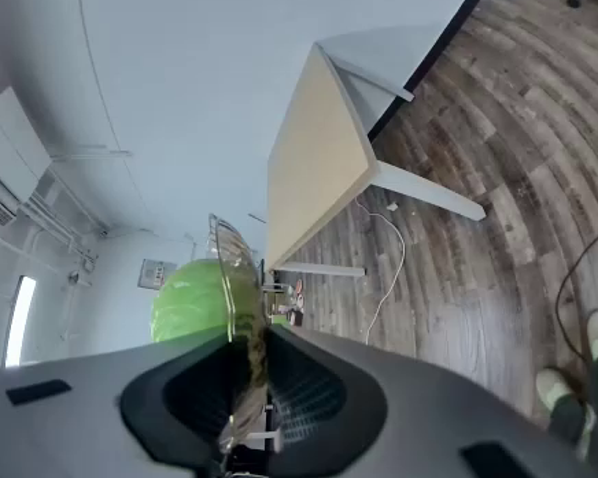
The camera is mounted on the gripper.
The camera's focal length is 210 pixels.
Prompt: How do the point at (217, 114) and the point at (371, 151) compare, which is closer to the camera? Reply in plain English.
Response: The point at (371, 151), it seems.

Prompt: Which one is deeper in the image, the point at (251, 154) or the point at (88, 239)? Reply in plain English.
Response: Looks like the point at (88, 239).

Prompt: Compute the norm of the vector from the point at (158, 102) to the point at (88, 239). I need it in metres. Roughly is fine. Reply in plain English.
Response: approx 2.6 m

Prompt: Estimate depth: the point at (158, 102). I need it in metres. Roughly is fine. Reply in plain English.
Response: 1.0 m.

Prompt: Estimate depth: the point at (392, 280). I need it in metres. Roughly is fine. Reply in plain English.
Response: That's 1.3 m.

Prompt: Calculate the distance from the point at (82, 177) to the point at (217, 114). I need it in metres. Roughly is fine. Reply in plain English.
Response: About 1.9 m apart.

